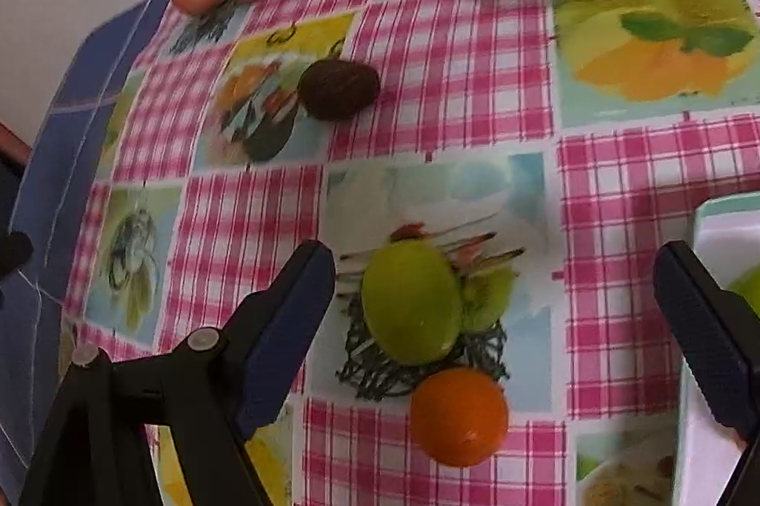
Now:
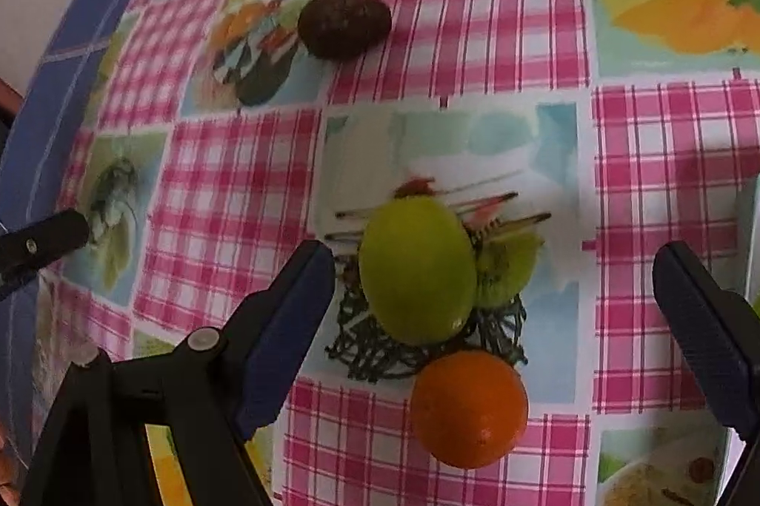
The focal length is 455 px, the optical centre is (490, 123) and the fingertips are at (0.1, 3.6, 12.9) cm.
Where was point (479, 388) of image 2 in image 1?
[467, 398]
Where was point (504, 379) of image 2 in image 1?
[489, 392]
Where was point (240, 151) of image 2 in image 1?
[251, 203]
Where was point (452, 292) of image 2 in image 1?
[441, 319]
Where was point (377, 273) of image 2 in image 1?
[377, 305]
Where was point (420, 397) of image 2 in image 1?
[417, 409]
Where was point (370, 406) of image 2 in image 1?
[376, 421]
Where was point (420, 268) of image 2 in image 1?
[413, 300]
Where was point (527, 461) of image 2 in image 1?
[513, 463]
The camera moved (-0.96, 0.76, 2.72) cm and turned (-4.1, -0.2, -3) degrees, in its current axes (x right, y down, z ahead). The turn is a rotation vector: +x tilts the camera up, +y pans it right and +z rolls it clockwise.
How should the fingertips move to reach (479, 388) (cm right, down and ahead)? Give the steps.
In image 1: (467, 398)
Lens distortion: too large to triangulate
Estimated depth: about 11.3 cm
Right of the camera: about -0.3 cm
Down from the camera: about 7.5 cm
Offset = (right, down, depth) - fingertips = (-0.3, 7.5, 11.3) - (0.1, 3.6, 12.9) = (-0.4, 3.9, -1.6) cm
Between the fingers? no
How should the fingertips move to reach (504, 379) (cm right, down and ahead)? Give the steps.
In image 1: (489, 392)
Lens distortion: too large to triangulate
Estimated depth: about 11.8 cm
Right of the camera: about 0.4 cm
Down from the camera: about 7.5 cm
Offset = (right, down, depth) - fingertips = (0.4, 7.5, 11.8) - (0.1, 3.6, 12.9) = (0.3, 3.9, -1.1) cm
Between the fingers? no
